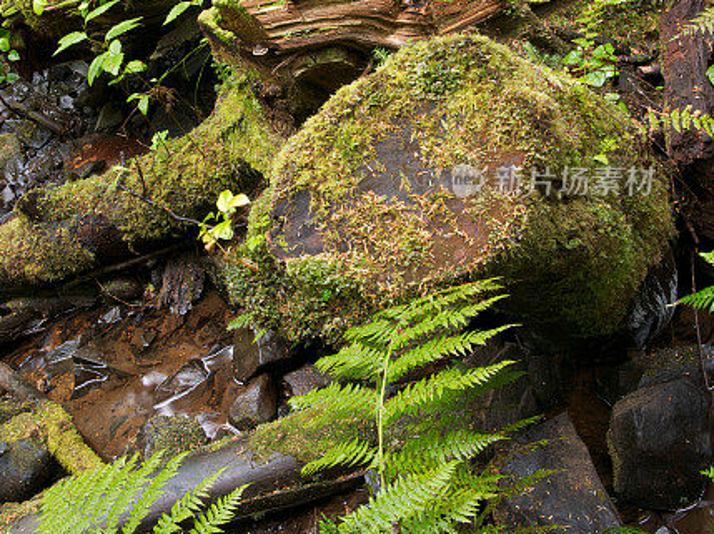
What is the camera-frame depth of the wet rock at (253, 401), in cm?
346.9
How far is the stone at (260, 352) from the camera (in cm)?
355.1
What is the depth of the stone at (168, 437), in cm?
345.9
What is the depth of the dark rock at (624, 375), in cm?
253.9
